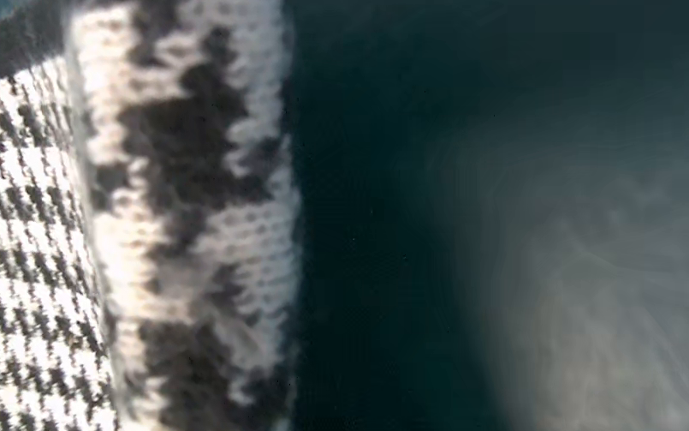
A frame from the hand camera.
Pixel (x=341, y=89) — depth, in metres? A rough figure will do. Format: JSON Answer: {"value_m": 0.17}
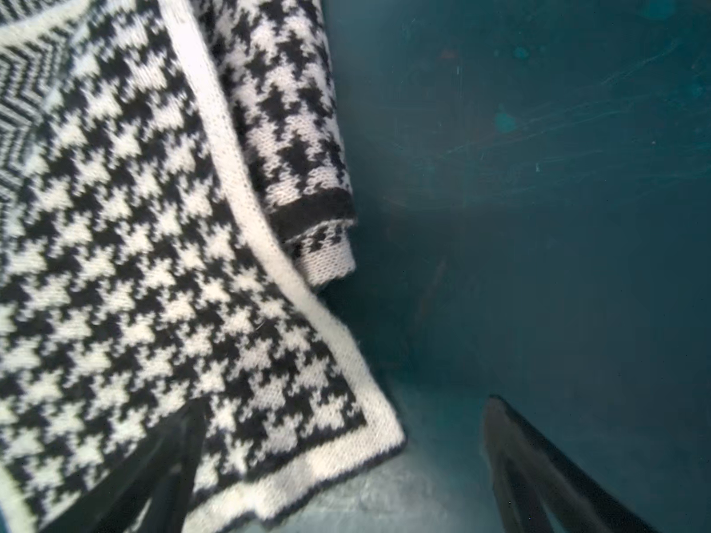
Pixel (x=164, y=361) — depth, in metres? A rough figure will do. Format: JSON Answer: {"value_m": 0.16}
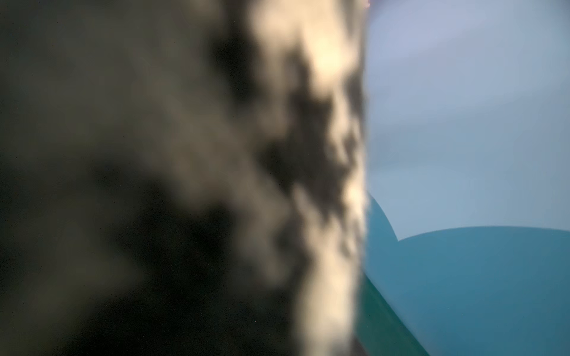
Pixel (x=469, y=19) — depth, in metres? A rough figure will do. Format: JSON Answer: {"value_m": 0.29}
